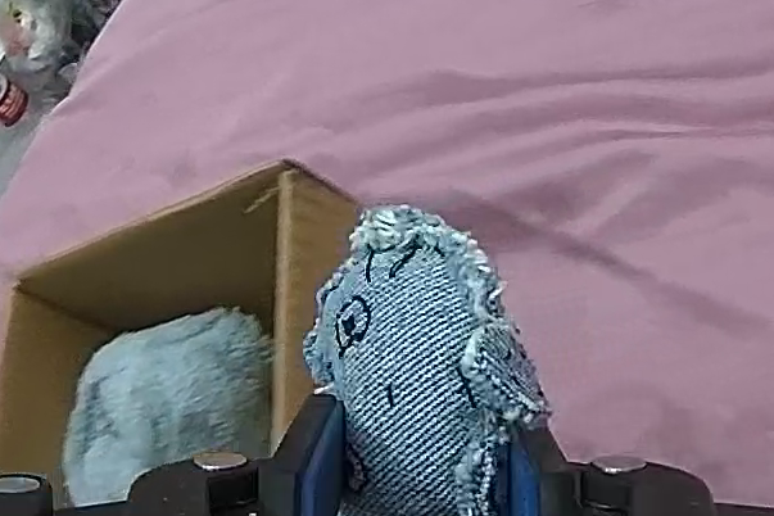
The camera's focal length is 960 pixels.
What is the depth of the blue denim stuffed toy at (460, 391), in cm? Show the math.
True span ≈ 2.8 cm
Edges: (342, 409), (535, 380)
Span in the image = √((535 - 342)² + (409 - 380)²) = 195 px
Distance = focal length × true span / span in the image = 960 × 2.8 / 195 = 13.8 cm
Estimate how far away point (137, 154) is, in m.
0.493
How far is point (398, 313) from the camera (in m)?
0.139
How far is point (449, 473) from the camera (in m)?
0.128
